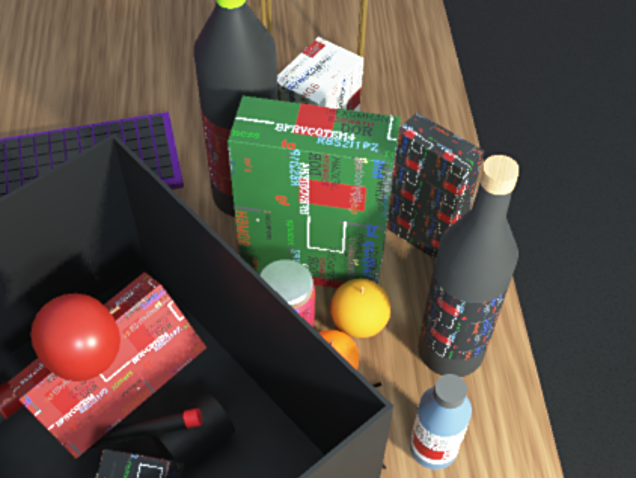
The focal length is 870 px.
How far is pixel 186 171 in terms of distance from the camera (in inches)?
44.93

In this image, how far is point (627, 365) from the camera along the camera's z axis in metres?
1.677

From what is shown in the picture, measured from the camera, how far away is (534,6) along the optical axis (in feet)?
7.676

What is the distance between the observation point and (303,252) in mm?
986

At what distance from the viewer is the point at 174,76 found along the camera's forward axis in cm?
125.1

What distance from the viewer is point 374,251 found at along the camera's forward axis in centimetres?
96.1

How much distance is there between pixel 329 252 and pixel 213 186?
19.3cm

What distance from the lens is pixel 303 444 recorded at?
90.5 centimetres

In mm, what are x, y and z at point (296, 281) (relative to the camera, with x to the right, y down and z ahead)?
(-23, 44, 906)

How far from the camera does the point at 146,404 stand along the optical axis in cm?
93.0

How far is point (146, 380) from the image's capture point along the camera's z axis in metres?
0.855

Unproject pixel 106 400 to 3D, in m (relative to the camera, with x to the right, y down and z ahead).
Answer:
(-0.206, 0.157, 0.837)

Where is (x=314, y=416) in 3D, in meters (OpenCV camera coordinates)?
(-0.004, 0.177, 0.855)
